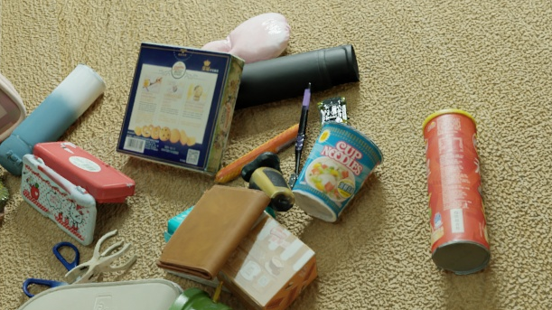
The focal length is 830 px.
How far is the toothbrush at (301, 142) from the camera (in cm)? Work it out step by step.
Edges: (310, 84), (293, 185)
Actual size across the view ≈ 14.8 cm
Size in pixels = √((310 - 293)² + (185 - 84)²) = 102 px
Distance = focal length · actual size / size in pixels = 830 · 14.8 / 102 = 120.4 cm
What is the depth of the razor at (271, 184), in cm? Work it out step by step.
Edges: (253, 159), (290, 208)
Actual size across the view ≈ 8.2 cm
Size in pixels = √((290 - 253)² + (208 - 159)²) = 61 px
Distance = focal length · actual size / size in pixels = 830 · 8.2 / 61 = 111.6 cm
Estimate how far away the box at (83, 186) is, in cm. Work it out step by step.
Edges: (39, 143), (119, 203)
Actual size across the view ≈ 15.5 cm
Size in pixels = √((119 - 39)² + (203 - 143)²) = 100 px
Distance = focal length · actual size / size in pixels = 830 · 15.5 / 100 = 128.7 cm
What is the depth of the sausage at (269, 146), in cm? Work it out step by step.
Edges: (215, 181), (297, 131)
Actual size across the view ≈ 14.3 cm
Size in pixels = √((297 - 215)² + (181 - 131)²) = 96 px
Distance = focal length · actual size / size in pixels = 830 · 14.3 / 96 = 123.6 cm
